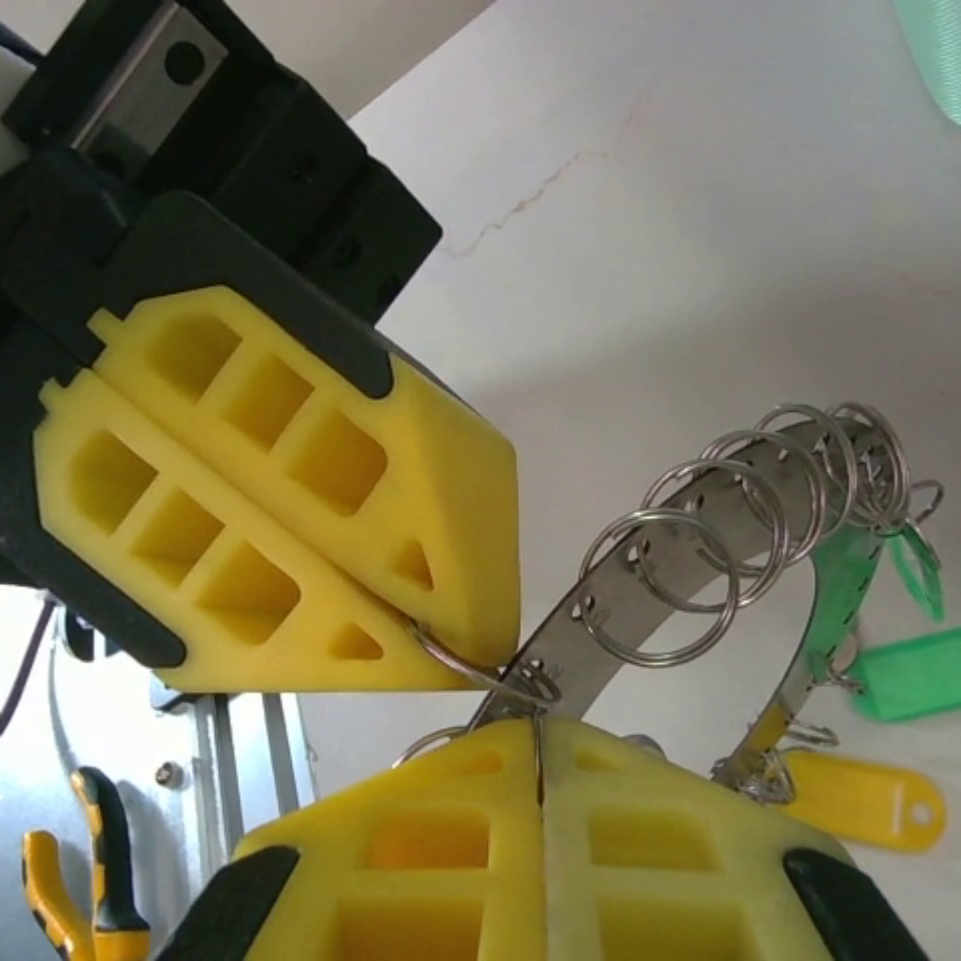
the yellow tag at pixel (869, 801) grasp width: 2.2 centimeters
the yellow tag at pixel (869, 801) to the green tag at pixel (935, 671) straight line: 4.2 centimeters
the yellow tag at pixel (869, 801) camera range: 22.1 centimeters
